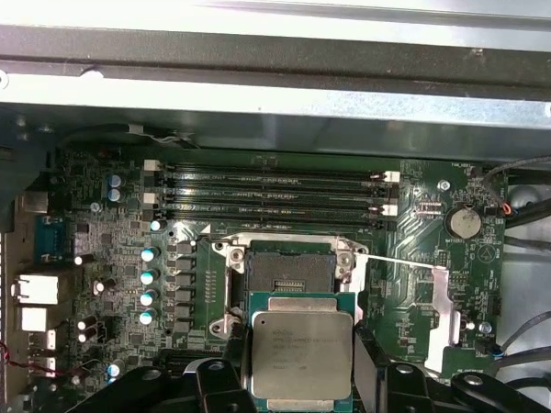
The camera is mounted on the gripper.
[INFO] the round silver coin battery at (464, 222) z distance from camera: 23.4 centimetres
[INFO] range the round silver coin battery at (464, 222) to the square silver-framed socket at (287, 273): 12.0 centimetres
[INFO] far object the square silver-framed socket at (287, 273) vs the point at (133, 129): the square silver-framed socket at (287, 273)
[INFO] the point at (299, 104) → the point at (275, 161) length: 14.9 centimetres
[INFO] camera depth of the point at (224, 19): 25.5 centimetres
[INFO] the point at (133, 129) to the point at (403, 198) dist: 17.0 centimetres
